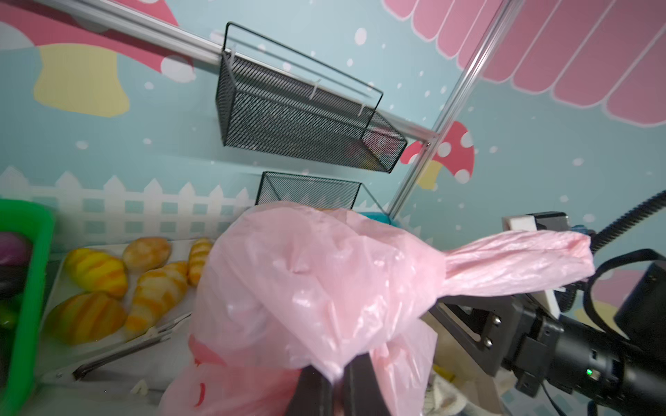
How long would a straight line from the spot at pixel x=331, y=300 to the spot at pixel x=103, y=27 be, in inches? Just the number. 20.2
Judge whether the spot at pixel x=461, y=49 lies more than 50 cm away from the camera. yes
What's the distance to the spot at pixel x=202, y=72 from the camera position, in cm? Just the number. 42.6
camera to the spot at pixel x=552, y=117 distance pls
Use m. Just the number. 0.571
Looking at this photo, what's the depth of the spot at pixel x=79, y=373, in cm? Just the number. 31.8
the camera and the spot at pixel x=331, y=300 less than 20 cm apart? yes
